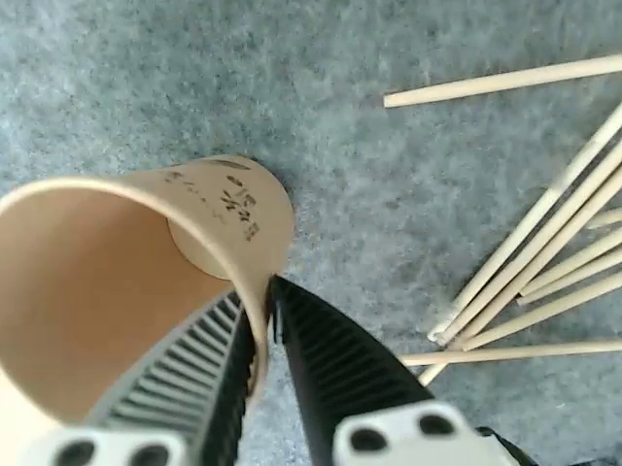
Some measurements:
> Give the depth of the spot at pixel [368, 215] relative to the camera.
around 192 mm
> how far apart the spot at pixel [432, 313] and the spot at pixel [305, 249]
around 73 mm
> How much farther from the camera is the spot at pixel [547, 442] than the spot at pixel [432, 313]?
around 54 mm
> Give the depth of the spot at pixel [549, 433] relative to the camera.
around 268 mm
> distance from camera to the spot at pixel [501, 53]?
around 164 mm
> Quick one: the spot at pixel [291, 304] nearer the lens than the spot at pixel [305, 249]?
yep
